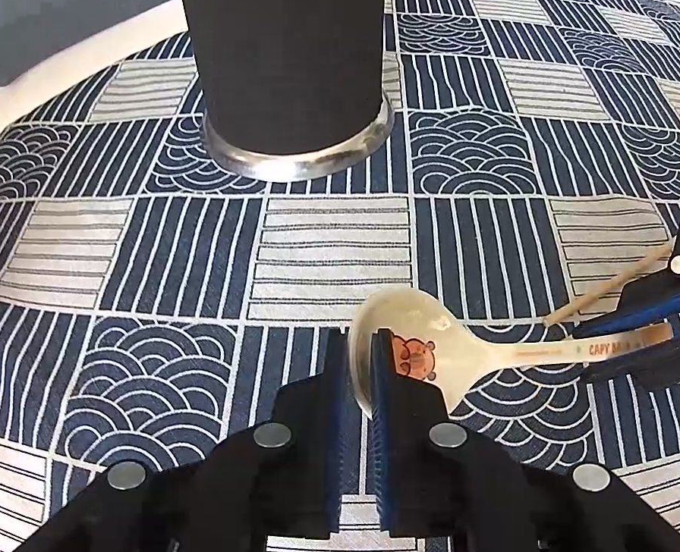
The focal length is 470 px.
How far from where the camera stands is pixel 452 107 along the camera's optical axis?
0.911 feet

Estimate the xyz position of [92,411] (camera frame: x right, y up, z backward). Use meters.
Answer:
(-0.106, -0.061, -0.176)

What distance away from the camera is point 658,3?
418mm

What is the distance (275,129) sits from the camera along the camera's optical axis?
229mm

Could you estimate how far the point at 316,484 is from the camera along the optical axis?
0.250 feet

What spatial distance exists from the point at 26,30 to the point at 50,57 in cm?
4.0

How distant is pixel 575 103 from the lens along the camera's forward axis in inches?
11.23

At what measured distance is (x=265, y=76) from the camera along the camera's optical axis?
20.3cm

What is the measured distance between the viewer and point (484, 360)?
13.6cm

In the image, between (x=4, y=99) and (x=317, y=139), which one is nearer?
(x=317, y=139)

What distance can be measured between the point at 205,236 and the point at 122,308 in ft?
0.180

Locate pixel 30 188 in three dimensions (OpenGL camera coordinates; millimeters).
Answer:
(-202, 52, -252)

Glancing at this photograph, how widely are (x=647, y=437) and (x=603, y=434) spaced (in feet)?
0.075

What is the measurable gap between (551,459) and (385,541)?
7.1cm

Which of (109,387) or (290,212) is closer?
(109,387)

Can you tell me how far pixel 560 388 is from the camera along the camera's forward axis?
178 millimetres

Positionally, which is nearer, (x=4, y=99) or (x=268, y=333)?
(x=268, y=333)

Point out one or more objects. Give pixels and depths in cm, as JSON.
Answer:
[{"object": "cream ceramic spoon", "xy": [476, 350], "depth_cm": 13.7}, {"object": "loose chopstick", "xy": [606, 286], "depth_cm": 20.3}, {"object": "tall black utensil holder", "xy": [280, 8], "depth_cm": 17.3}]
